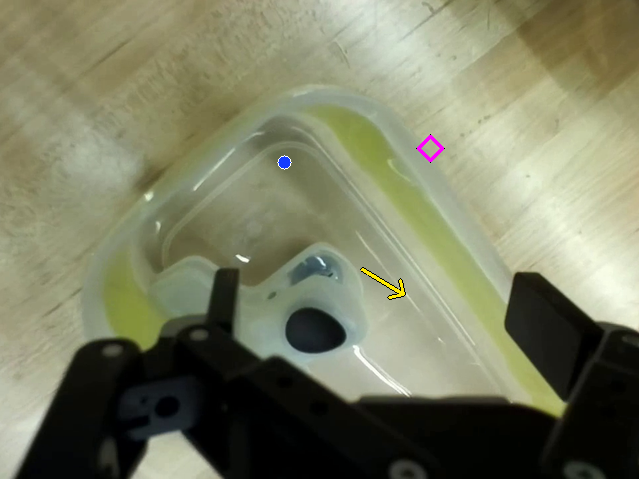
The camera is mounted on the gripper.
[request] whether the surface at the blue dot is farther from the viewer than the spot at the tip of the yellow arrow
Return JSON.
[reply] {"result": false}
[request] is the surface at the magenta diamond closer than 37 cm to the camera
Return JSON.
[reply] {"result": true}
